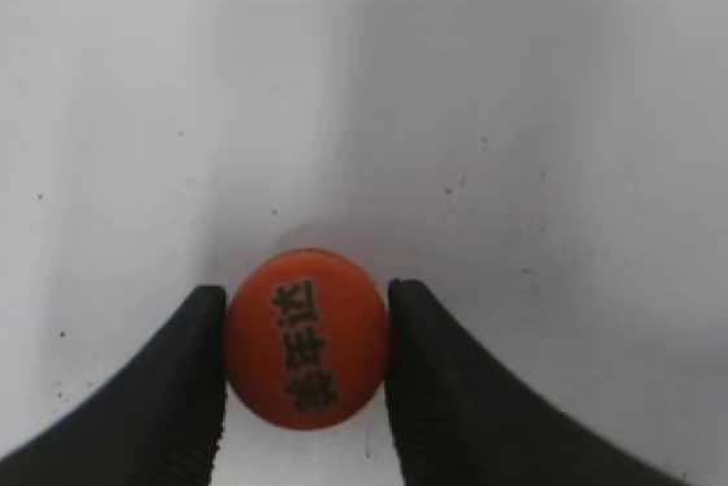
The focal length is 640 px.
1. Would you mind estimating how wide the cap is? (Unit: cm)
2.7 centimetres
2. Please compute the straight-line distance between the white table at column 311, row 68 and the cap at column 308, row 356.
A) 8.2 centimetres
B) 5.5 centimetres
B
